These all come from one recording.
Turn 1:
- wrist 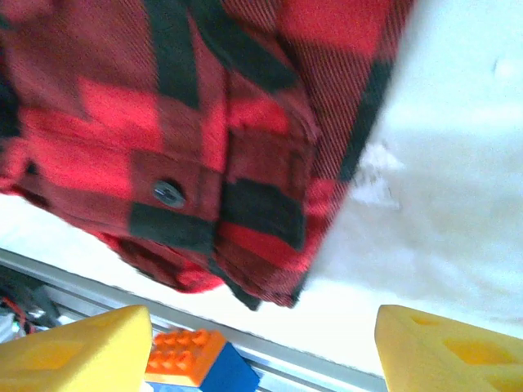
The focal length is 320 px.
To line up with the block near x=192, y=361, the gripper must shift left.
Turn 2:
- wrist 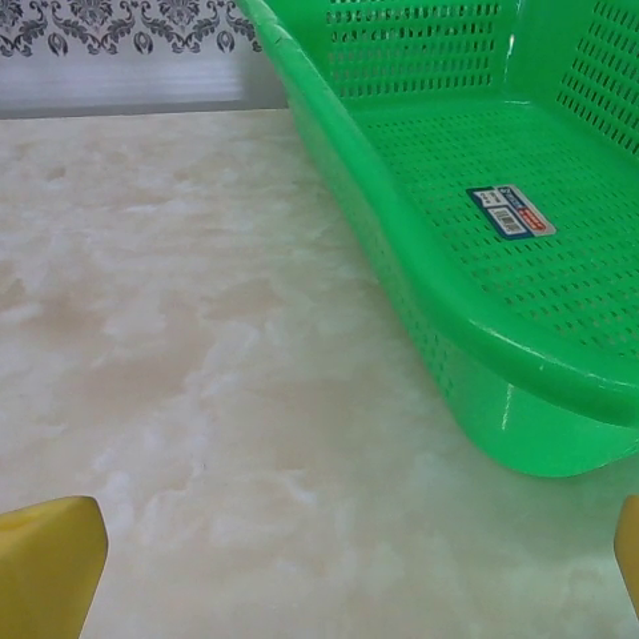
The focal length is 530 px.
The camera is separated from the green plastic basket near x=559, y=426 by fifteen centimetres.
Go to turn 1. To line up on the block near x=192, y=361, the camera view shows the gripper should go down.
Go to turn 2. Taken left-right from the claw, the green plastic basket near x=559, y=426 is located six centimetres right.
